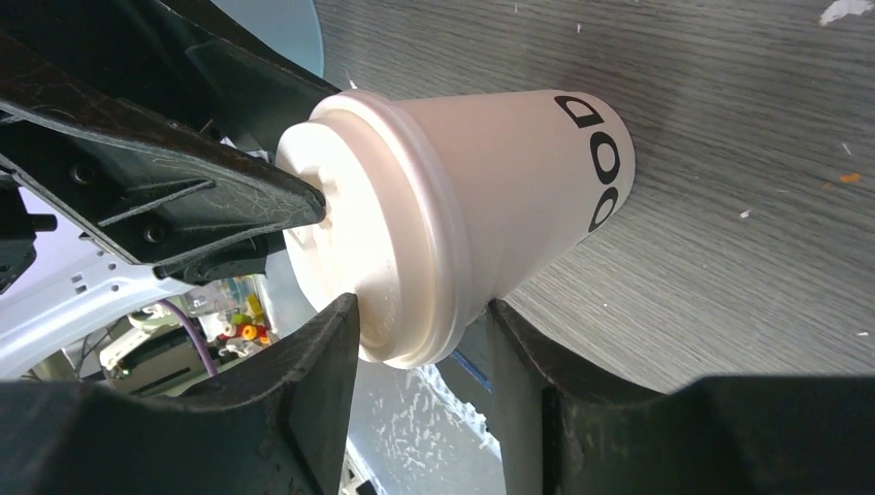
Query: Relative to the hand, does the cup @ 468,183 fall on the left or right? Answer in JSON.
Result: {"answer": "right"}
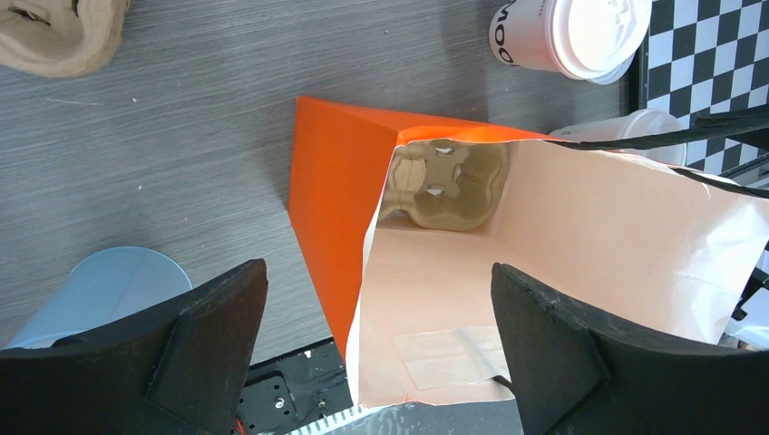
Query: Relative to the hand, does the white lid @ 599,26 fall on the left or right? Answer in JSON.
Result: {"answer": "right"}
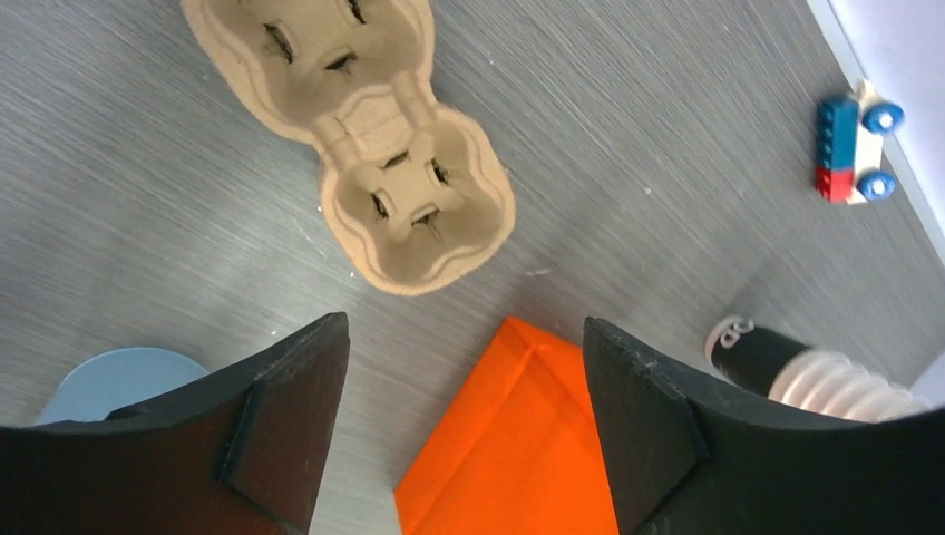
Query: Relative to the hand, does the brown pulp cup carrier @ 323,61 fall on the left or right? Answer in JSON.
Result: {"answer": "left"}
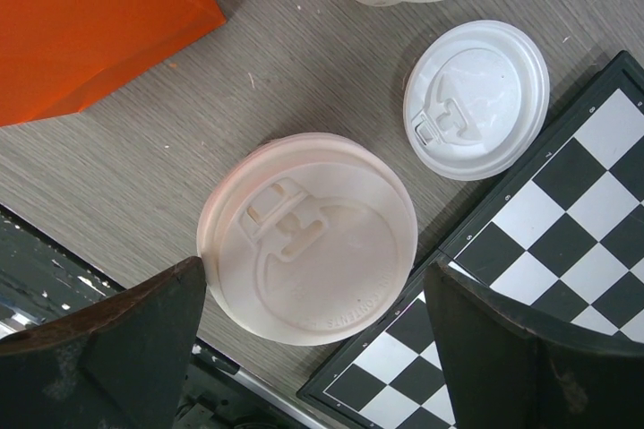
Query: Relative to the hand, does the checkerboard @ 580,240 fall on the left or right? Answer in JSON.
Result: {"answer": "right"}
